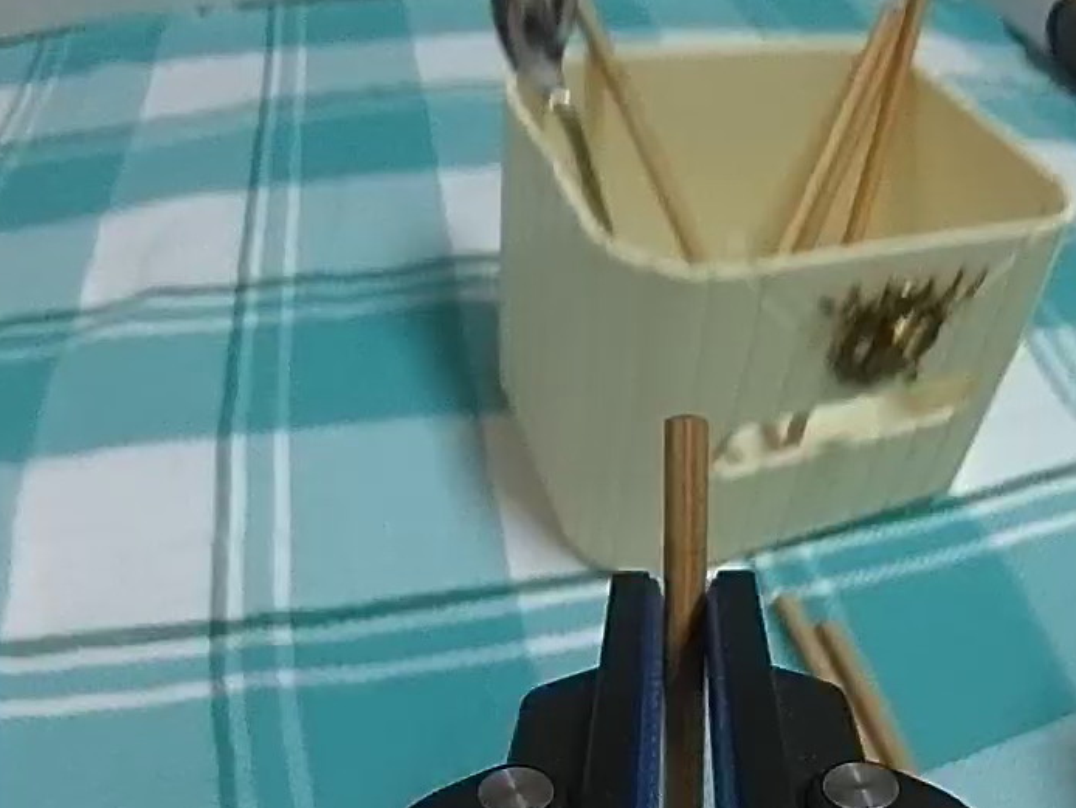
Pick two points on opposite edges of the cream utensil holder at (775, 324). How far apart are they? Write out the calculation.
True span ~ 18.3 cm
Edge pixels: (786, 39), (790, 543)
Apparent span = sqrt((790 - 786)**2 + (543 - 39)**2) = 504 px
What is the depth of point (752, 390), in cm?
26.1
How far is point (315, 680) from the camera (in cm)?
26.1
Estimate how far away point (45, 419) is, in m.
0.32
